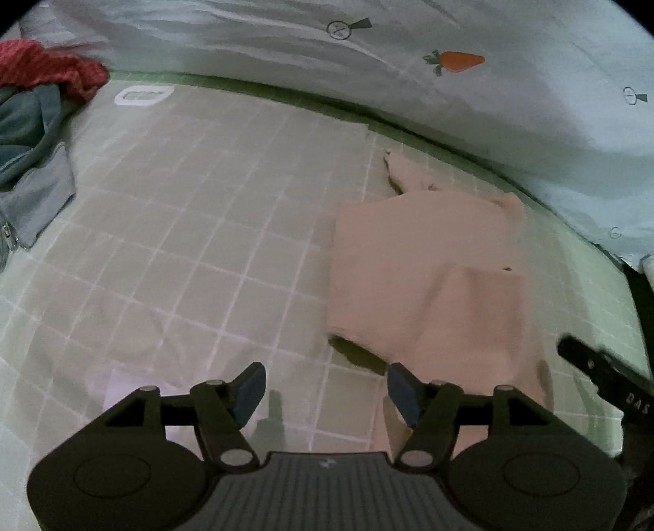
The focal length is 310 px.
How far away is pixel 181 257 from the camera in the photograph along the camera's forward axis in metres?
0.215

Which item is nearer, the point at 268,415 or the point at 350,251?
the point at 268,415

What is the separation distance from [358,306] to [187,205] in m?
0.169

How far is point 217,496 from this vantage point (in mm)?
46

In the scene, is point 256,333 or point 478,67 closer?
point 256,333

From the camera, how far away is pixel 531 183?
0.379 metres

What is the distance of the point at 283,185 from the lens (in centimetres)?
27.4

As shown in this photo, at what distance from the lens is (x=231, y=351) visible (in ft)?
0.631

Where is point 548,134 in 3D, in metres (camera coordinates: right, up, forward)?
(0.292, 0.212, 0.280)

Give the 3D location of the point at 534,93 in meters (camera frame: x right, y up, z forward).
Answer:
(0.253, 0.247, 0.244)

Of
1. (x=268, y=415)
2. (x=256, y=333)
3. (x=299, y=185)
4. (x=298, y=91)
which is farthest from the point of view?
(x=298, y=91)

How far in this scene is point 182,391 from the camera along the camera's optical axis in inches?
6.74

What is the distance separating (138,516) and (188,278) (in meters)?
0.193

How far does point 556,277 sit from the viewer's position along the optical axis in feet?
1.078

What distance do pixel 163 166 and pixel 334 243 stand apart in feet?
0.626

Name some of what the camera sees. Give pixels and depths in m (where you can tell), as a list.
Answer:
- white quilt [511, 102]: 0.266 m
- green checked sheet [213, 229]: 0.233 m
- pink cloth [429, 278]

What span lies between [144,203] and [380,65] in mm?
298

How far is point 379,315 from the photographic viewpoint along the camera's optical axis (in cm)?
21.8
